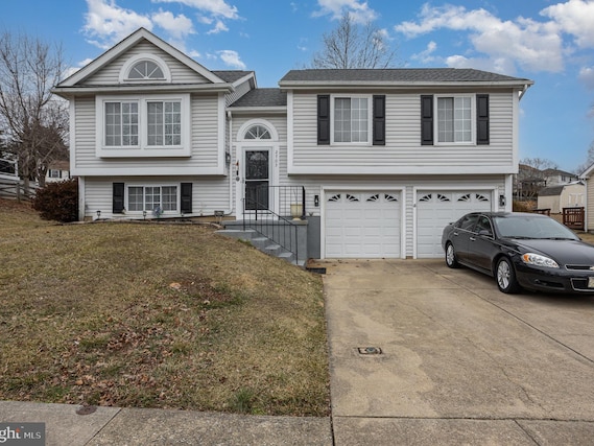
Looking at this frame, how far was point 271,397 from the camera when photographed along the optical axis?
2926 mm

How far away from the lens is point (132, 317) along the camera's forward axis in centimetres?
428

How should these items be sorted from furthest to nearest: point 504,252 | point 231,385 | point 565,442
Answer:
point 504,252, point 231,385, point 565,442

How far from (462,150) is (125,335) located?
33.2 feet

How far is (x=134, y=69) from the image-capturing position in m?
11.6

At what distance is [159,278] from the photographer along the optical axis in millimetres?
5420

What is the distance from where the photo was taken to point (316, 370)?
11.3 feet

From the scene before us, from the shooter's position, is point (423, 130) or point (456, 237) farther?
point (423, 130)

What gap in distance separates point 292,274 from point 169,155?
6.24m

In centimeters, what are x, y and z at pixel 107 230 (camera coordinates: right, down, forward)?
(-462, 18, 913)

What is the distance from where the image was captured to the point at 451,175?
10.9 m

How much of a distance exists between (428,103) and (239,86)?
611cm

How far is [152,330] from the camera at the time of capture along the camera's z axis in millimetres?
4028

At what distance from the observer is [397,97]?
10961 millimetres

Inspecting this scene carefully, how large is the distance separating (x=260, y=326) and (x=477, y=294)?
13.6 feet

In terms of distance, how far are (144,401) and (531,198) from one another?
52279 mm

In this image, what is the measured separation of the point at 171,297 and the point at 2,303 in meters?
1.87

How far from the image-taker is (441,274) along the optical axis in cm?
833

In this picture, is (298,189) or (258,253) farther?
(298,189)

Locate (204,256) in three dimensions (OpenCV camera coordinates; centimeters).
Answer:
(-168, 61, 676)

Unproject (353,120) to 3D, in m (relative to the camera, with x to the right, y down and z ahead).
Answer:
(1.69, -3.05, 10.98)

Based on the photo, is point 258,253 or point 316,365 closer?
point 316,365

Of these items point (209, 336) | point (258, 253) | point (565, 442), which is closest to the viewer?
point (565, 442)
